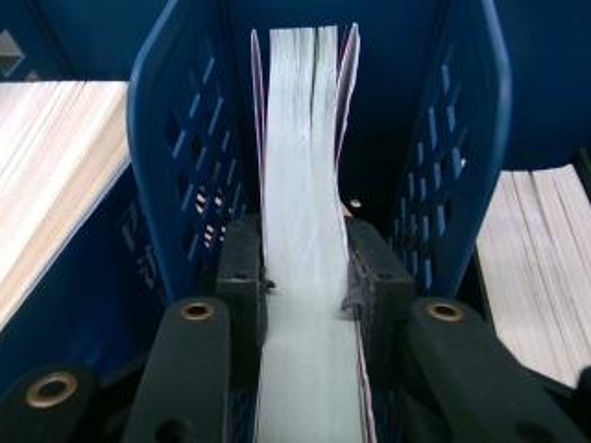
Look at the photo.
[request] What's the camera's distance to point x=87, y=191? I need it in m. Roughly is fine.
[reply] About 0.11 m
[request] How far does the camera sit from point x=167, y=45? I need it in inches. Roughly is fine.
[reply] About 4 in
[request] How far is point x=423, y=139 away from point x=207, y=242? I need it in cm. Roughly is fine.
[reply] About 9 cm
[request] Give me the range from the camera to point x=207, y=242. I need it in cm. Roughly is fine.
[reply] About 16 cm
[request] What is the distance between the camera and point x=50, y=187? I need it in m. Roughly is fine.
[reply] About 0.11 m
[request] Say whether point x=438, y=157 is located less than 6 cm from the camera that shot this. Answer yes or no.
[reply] No
